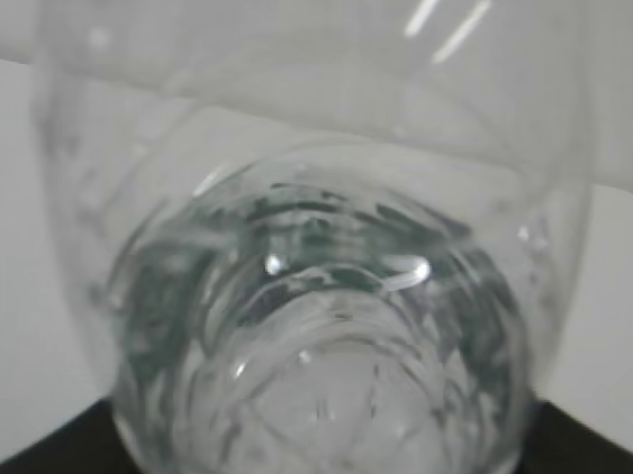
Question: what is distance between the surface at (563, 438) and the surface at (603, 33)
No need to be exact. Spell it out.
Answer: Forty-six centimetres.

Question: The surface at (521, 370) is how far from the camera? No need to be exact. Spell it out.
Answer: Thirty-three centimetres.

Question: Estimate the camera's range to the surface at (117, 425). No need to be exact. Spell it out.
Answer: Eight centimetres.

Question: The surface at (26, 262) is how far from the camera? No need to be exact. Spell it out.
Answer: Thirty-five centimetres.

Question: I'm wondering how far the surface at (521, 370) is from the surface at (26, 262). No need to be exact. Spell it out.
Answer: Thirty-one centimetres.

Question: The surface at (17, 406) is how far from the camera? No need to be exact. Spell it out.
Answer: Twenty-seven centimetres.

Question: From where this photo was taken, how far away is the surface at (71, 363)? No need to be exact. Spell it out.
Answer: Thirty centimetres.

Question: Depth estimate for the surface at (603, 33), please. No need to be exact. Spell it out.
Answer: Forty-four centimetres.

